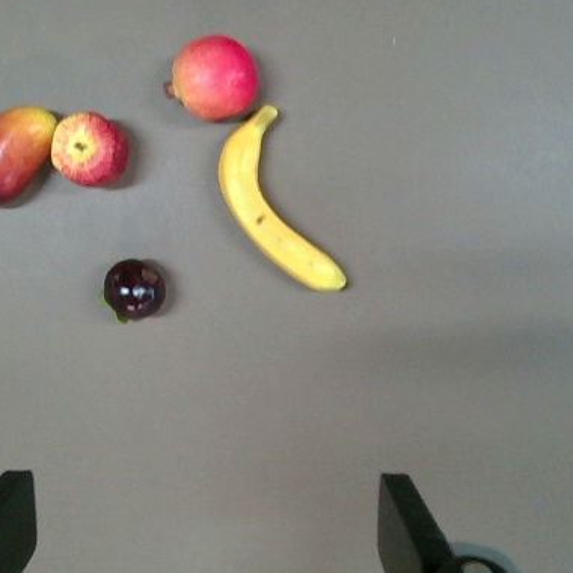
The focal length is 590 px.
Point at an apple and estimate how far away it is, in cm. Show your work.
Position in the image: (89, 148)
Endpoints: (54, 131), (125, 167)
Apparent size = √((125 - 54)² + (167 - 131)²) = 80 px
Actual size ≈ 7.1 cm
Distance = focal length × actual size / apparent size = 590 × 7.1 / 80 = 52.4 cm
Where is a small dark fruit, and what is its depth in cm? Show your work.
Position in the image: (133, 291)
Endpoints: (103, 291), (165, 291)
Apparent size = 165 - 103 = 62 px
Actual size ≈ 5.9 cm
Distance = focal length × actual size / apparent size = 590 × 5.9 / 62 = 56.1 cm
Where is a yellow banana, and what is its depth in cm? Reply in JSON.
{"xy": [287, 246], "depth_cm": 55.8}
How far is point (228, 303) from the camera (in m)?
0.606
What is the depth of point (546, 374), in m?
0.590
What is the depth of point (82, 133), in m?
0.533
